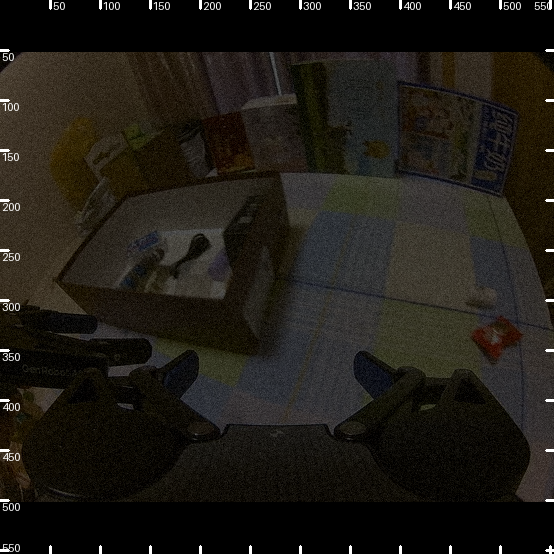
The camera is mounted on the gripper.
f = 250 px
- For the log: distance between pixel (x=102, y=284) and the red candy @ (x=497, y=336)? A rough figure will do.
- about 0.64 metres
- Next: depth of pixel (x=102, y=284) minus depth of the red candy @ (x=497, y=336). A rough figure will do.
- about 0.19 metres
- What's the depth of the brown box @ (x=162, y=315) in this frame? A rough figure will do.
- about 0.28 metres
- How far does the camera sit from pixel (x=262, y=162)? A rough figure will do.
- about 0.58 metres
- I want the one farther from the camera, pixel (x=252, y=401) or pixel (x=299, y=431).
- pixel (x=252, y=401)
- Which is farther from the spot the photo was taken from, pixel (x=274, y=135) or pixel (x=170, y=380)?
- pixel (x=274, y=135)
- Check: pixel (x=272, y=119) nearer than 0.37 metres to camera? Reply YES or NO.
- NO
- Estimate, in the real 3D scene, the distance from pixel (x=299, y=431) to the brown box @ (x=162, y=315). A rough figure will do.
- about 0.27 metres
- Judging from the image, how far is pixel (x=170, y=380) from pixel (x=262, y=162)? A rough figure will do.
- about 0.60 metres
